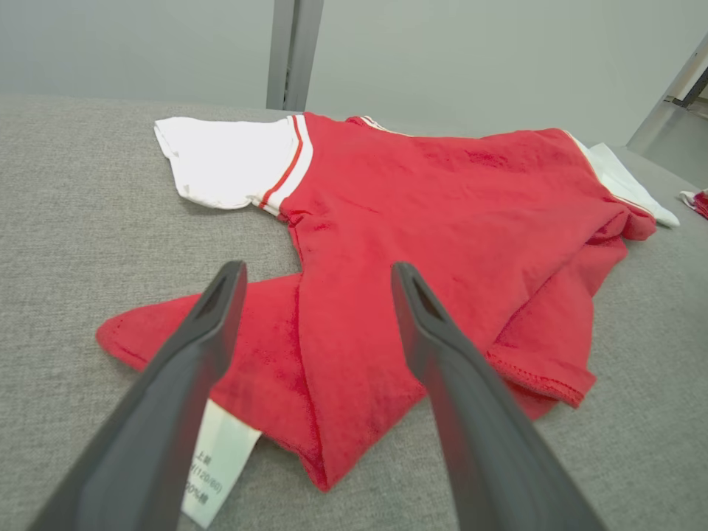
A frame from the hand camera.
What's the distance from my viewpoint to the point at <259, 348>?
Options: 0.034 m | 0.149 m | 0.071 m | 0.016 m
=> 0.149 m
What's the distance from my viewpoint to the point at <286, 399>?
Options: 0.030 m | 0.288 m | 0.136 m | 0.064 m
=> 0.136 m
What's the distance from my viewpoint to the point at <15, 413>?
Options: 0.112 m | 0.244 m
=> 0.112 m
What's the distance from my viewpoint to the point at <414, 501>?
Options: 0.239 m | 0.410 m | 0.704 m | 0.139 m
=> 0.139 m
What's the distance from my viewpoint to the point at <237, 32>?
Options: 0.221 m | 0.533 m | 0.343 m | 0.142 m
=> 0.533 m
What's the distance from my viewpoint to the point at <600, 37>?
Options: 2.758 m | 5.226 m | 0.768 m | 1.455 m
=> 0.768 m
